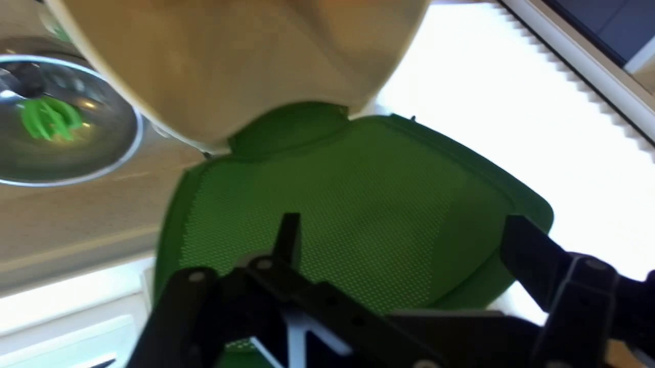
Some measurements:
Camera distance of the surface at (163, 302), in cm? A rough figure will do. approximately 10 cm
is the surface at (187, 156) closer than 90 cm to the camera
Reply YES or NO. YES
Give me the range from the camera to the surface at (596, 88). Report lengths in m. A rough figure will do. approximately 1.37 m
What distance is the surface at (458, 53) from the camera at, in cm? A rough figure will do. approximately 135 cm
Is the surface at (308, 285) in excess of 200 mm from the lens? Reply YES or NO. NO
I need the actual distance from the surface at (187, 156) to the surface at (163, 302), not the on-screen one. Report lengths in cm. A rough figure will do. approximately 60 cm
